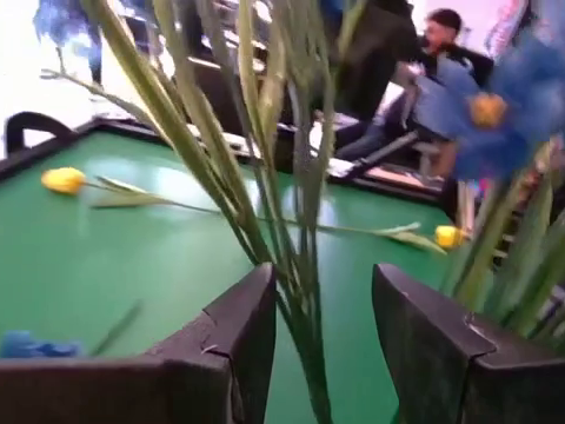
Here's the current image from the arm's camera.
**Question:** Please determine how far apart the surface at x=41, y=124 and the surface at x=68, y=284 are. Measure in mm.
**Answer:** About 393 millimeters.

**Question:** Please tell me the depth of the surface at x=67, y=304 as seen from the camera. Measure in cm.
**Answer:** About 34.3 centimeters.

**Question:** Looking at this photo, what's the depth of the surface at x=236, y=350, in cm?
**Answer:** About 6.0 centimeters.

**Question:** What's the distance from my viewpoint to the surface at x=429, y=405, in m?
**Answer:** About 0.072 meters.

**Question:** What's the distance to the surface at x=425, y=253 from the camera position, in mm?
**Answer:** About 605 millimeters.

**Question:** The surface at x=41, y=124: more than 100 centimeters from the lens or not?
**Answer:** No.

